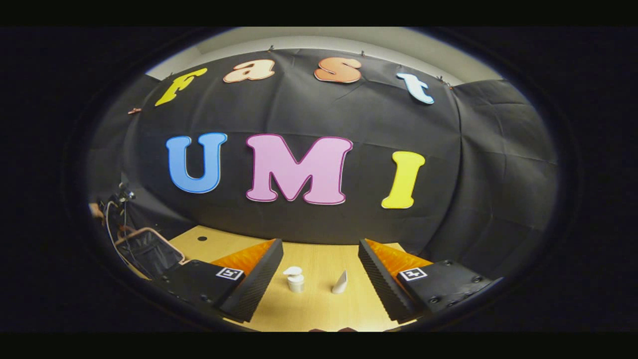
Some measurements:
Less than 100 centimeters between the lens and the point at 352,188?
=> yes
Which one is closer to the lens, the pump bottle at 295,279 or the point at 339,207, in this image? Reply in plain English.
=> Out of the pump bottle at 295,279 and the point at 339,207, closest to the camera is the pump bottle at 295,279.
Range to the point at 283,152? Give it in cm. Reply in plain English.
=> The point at 283,152 has a depth from the camera of 52.5 centimeters.
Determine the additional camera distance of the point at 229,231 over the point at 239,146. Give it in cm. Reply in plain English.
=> Depth-wise, the point at 229,231 exceeds the point at 239,146 by 16.3 centimeters.
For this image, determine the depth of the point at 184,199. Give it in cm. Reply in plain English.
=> Measured from the camera, the point at 184,199 is 52.6 centimeters away.
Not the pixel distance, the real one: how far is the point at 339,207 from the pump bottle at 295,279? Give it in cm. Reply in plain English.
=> Measured in 3D, the distance from the point at 339,207 to the pump bottle at 295,279 is 35.0 centimeters.
